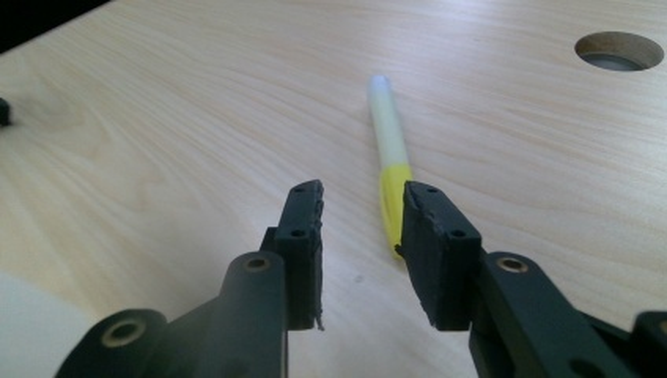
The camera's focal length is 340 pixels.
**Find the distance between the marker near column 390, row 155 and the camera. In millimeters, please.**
Roughly 186 mm.

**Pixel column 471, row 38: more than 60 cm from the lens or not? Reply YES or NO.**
NO

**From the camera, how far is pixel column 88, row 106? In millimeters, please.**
Maybe 297 mm.

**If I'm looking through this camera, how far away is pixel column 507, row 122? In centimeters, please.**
Approximately 20.7 cm.

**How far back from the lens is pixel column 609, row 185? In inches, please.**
I'd say 6.7 in.

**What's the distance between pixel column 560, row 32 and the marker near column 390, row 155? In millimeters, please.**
I'd say 186 mm.

